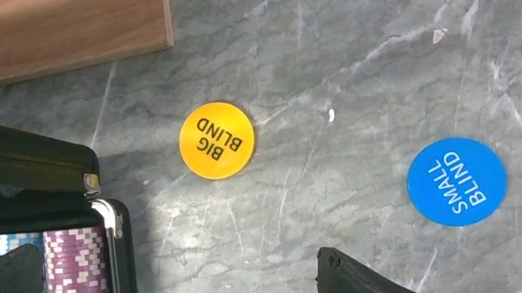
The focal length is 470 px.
Prompt: Find the depth of the blue disc at (x=457, y=174).
Response: That's 26.2cm.

Prompt: Find the depth of the wooden board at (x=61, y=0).
Response: That's 33.0cm.

Prompt: Find the depth of the yellow disc at (x=216, y=131).
Response: That's 30.3cm.

